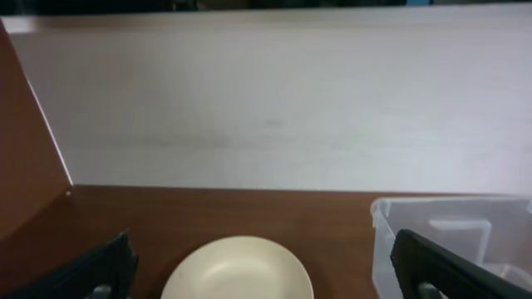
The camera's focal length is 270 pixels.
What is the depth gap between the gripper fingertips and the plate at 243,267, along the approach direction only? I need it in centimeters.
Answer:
24 centimeters
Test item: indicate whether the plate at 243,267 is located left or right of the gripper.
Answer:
left
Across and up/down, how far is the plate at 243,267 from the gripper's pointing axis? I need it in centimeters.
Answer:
left 4 centimeters, down 30 centimeters
